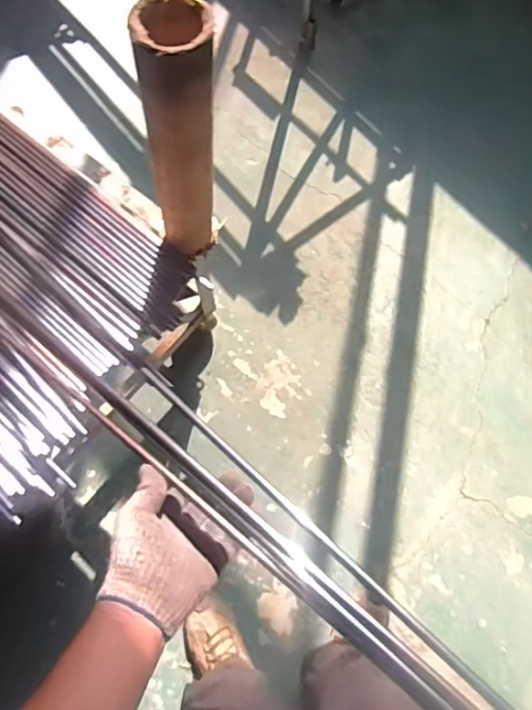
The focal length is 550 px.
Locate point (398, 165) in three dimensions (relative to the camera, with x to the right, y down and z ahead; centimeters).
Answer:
(43.1, -62.1, 170.6)

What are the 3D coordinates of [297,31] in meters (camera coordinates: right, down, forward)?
(0.114, -1.153, 1.792)

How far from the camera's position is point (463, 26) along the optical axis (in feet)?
6.856

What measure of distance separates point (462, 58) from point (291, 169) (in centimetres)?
91.1

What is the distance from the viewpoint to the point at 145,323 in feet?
3.066

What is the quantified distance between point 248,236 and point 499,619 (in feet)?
3.745

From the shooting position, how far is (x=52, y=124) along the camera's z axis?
1.677 m

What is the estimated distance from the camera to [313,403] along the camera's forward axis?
1474 mm

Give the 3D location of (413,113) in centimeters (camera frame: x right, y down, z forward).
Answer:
(54.1, -88.3, 188.7)

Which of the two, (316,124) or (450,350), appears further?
(316,124)

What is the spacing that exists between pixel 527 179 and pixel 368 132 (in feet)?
1.829

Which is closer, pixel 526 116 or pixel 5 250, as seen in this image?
pixel 5 250

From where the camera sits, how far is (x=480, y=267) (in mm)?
1597

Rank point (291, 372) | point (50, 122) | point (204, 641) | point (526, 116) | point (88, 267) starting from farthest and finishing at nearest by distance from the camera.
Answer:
point (526, 116), point (50, 122), point (291, 372), point (204, 641), point (88, 267)

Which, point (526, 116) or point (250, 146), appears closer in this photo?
point (250, 146)

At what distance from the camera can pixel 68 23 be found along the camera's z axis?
185.7 centimetres

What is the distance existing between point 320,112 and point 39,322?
125.4 cm

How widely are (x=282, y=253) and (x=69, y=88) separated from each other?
104.9 cm

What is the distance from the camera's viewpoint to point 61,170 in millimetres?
1026

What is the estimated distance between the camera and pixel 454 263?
1606mm

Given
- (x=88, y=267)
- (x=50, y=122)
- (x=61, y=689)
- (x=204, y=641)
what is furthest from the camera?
(x=50, y=122)

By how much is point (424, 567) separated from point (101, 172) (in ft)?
3.796

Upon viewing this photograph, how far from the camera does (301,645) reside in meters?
1.349
